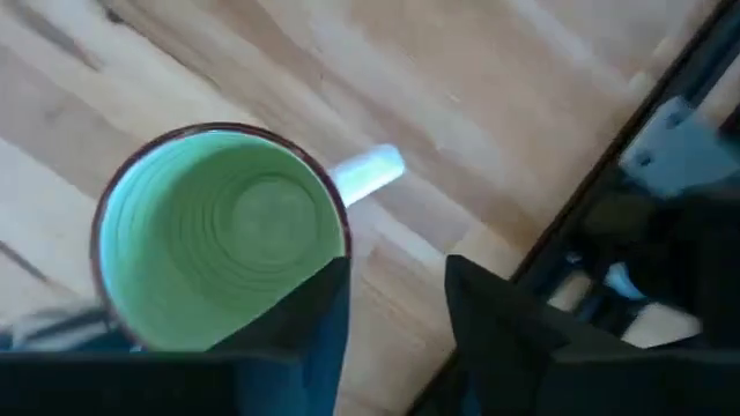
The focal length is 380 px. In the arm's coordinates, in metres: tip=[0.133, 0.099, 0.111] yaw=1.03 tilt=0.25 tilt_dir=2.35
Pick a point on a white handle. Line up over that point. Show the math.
White handle: at (363, 173)
Going straight down, the gripper lands at: (375, 219)
Error right in the picture ≈ -0.007 m
Error up in the picture ≈ 0.026 m
Picture right, in the arm's axes = (cos(yaw), sin(yaw)) = (cos(1.03), sin(1.03)) = (0.515, 0.857)
Picture up, in the arm's axes = (-sin(yaw), cos(yaw)) = (-0.857, 0.515)
Move = error right × picture right + error up × picture up = -0.007 × (0.515, 0.857) + 0.026 × (-0.857, 0.515) = (-0.026, 0.007) m
Target = tip + move = (0.133, 0.099) + (-0.026, 0.007) = (0.107, 0.106) m
Length of the move = √((-0.026)² + 0.007²) = 0.027 m
Lined up to begin with (within 0.02 m)? 0.027 ≥ 0.02, so no
